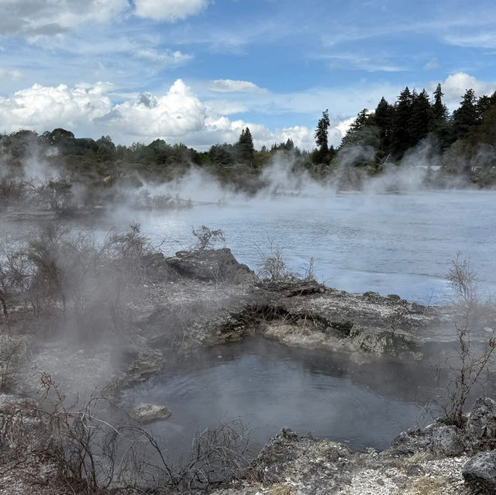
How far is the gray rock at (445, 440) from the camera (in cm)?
485.2
